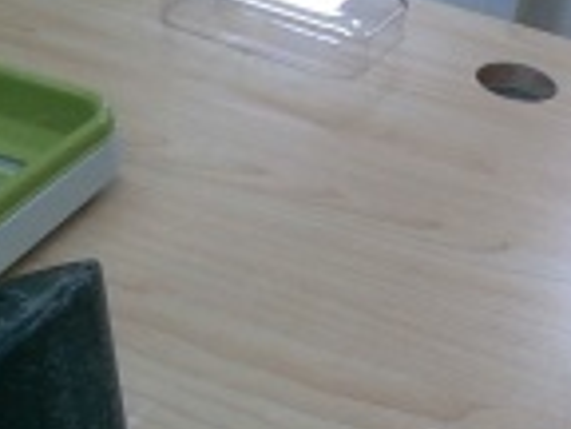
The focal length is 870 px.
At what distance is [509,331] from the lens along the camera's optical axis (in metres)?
0.327

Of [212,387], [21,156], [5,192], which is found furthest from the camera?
[21,156]

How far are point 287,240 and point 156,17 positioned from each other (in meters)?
0.221

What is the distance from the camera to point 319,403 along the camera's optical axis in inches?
11.77

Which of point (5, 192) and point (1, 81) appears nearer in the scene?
point (5, 192)

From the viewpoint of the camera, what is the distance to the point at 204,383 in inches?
12.08

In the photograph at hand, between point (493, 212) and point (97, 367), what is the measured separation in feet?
1.066

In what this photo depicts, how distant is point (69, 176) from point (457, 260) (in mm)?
156

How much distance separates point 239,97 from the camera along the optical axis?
469 mm

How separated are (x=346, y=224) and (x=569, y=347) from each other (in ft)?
0.371

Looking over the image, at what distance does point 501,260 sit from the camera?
1.192ft

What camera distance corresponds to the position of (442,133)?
449mm

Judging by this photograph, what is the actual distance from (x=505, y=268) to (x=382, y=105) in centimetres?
14.4

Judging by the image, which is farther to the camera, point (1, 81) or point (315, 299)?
point (1, 81)

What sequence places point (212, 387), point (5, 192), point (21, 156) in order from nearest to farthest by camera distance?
point (212, 387)
point (5, 192)
point (21, 156)

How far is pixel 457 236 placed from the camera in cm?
37.7

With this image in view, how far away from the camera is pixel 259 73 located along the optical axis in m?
0.493

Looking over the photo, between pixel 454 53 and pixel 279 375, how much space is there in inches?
11.26

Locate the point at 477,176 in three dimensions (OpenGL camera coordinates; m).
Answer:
(0.094, 0.019, -0.415)

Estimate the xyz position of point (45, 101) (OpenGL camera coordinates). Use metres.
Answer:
(-0.095, 0.046, -0.395)

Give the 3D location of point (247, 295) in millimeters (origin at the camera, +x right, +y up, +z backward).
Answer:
(-13, -31, -343)

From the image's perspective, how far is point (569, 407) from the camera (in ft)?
0.966

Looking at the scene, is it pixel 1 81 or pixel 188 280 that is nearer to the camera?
pixel 188 280
